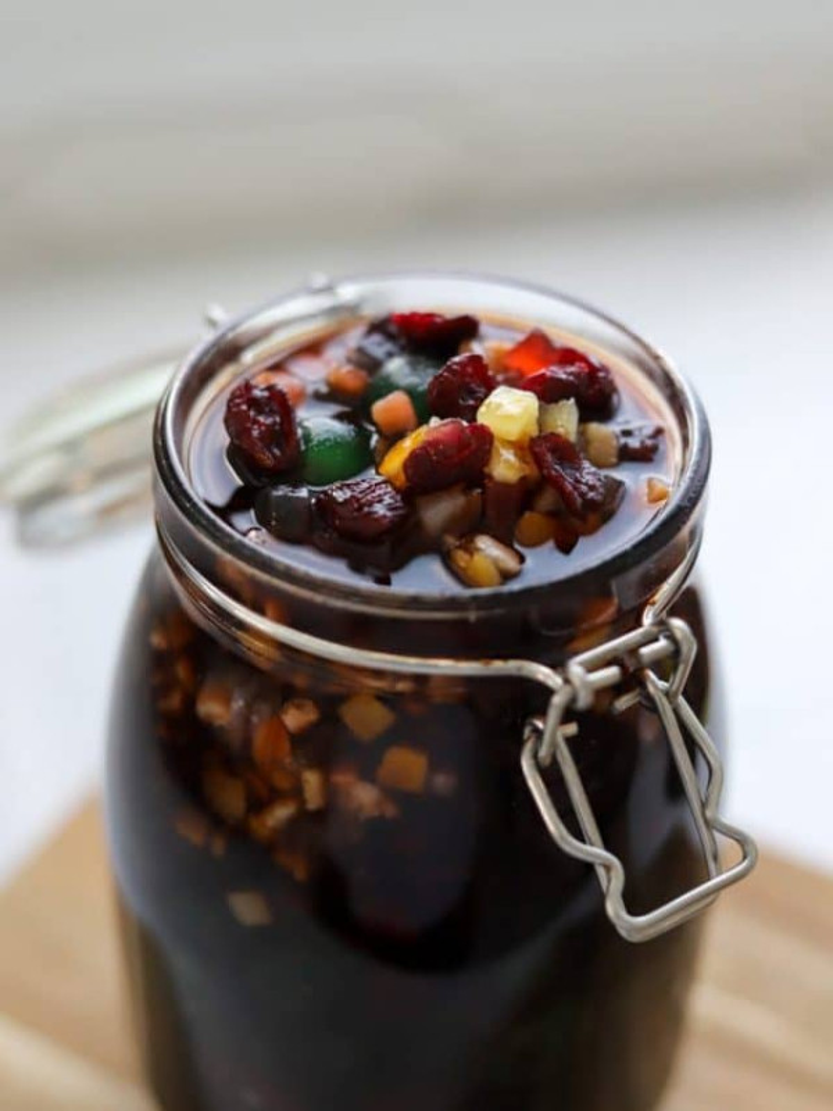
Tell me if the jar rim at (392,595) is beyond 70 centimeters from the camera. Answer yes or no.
no
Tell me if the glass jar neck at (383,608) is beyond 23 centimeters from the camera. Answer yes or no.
yes
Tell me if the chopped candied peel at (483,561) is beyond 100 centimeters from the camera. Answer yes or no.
no
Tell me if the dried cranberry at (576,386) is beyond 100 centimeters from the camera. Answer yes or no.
no
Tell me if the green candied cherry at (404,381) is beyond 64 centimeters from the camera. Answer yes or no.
no
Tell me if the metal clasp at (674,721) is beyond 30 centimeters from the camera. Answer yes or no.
yes
